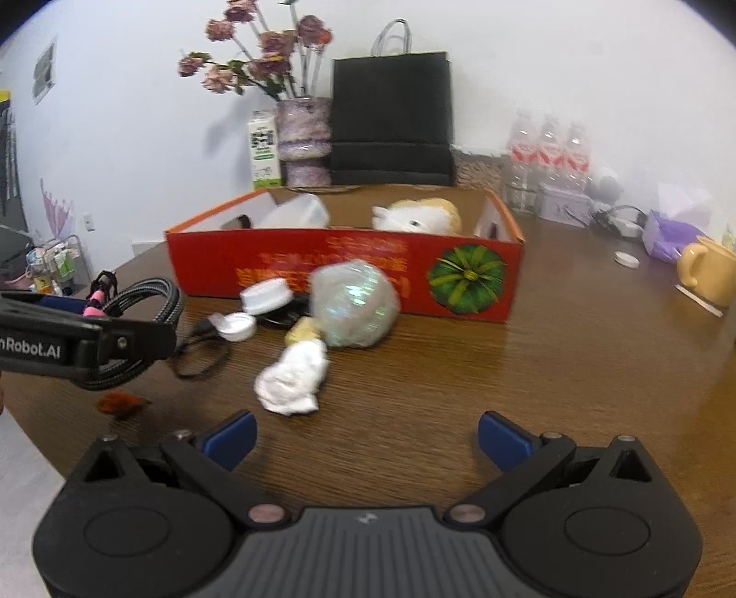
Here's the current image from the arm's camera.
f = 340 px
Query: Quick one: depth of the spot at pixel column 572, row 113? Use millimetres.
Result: About 552 mm.
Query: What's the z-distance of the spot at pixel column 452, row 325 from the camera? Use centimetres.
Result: About 27 cm.
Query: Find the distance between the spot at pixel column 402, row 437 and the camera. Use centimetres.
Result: About 18 cm.
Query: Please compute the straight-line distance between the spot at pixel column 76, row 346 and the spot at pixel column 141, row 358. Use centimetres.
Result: About 4 cm.
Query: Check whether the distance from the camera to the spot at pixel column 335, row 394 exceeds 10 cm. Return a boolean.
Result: True
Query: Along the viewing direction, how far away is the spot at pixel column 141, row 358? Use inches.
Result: About 6 in.
